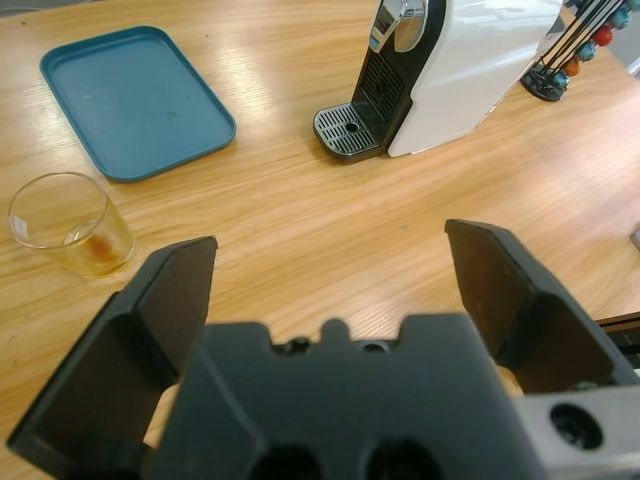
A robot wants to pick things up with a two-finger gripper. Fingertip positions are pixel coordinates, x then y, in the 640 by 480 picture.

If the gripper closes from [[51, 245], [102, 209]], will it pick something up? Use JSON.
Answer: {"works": false, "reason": "too_narrow"}

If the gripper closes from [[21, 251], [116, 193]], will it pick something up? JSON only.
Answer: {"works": true}

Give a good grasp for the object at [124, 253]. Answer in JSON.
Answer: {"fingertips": [[22, 254], [110, 188]]}

